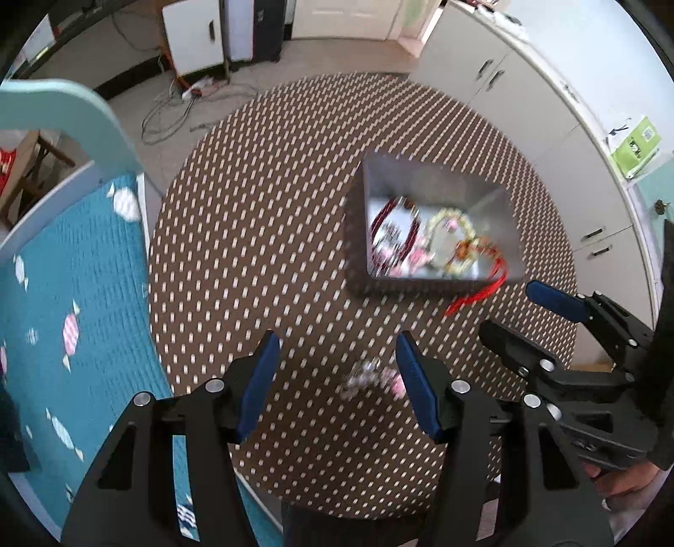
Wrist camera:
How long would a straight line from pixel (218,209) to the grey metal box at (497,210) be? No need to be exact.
25 cm

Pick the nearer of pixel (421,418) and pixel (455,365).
Pixel (421,418)

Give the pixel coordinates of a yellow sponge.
No yellow sponge in view

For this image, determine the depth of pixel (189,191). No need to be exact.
20 cm

